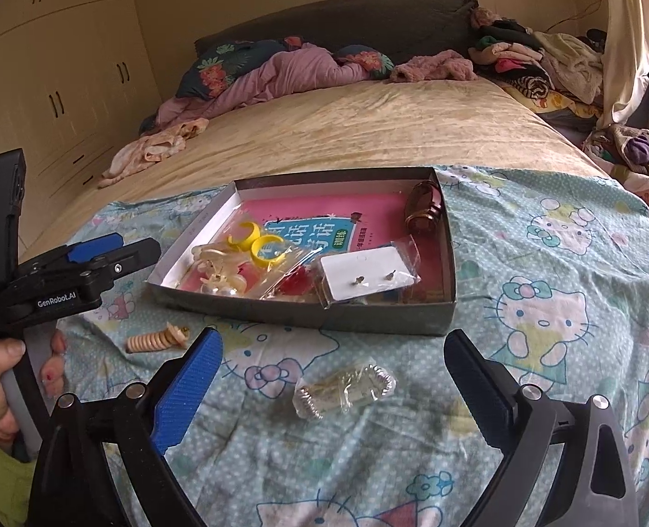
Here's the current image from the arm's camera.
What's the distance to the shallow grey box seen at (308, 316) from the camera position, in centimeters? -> ~22.0 centimeters.
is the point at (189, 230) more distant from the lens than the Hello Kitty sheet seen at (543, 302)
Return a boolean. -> True
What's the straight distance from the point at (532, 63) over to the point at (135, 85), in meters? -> ~3.103 meters.
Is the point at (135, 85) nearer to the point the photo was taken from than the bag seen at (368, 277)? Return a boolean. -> False
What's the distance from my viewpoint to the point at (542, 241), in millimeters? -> ~246 millimeters.
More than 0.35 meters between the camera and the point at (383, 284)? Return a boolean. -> False
